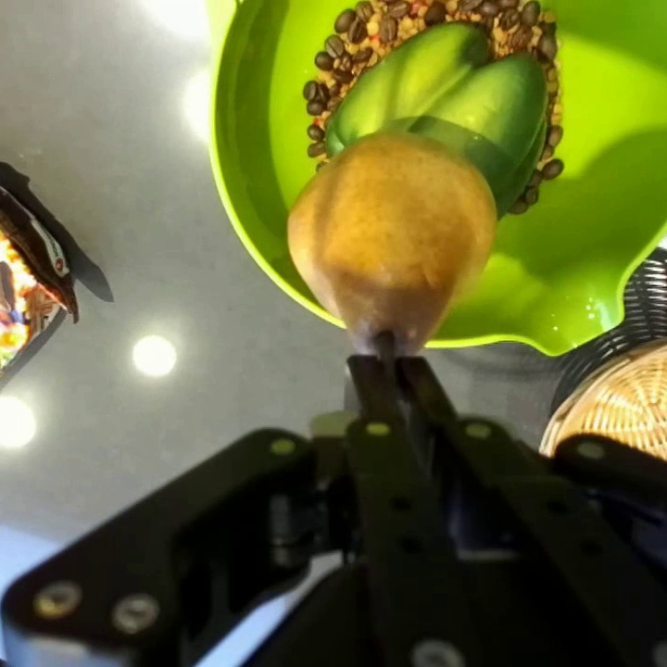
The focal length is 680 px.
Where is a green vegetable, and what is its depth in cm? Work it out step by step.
Pixel: (492, 111)
Edge pixels: (361, 78), (543, 139)
Span in pixels = sqrt((543 - 361)**2 + (139 - 78)**2) = 192 px
True span ~ 8.5 cm
Depth = focal length * true span / span in pixels = 680 * 8.5 / 192 = 30.1 cm
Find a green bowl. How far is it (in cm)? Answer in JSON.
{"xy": [645, 103], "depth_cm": 27.6}
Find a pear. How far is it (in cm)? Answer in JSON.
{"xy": [395, 227], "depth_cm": 17.1}
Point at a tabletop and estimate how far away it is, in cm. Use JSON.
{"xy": [214, 409], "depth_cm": 43.9}
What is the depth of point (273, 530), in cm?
11.9
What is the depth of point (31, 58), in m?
0.353
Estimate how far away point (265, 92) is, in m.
0.315
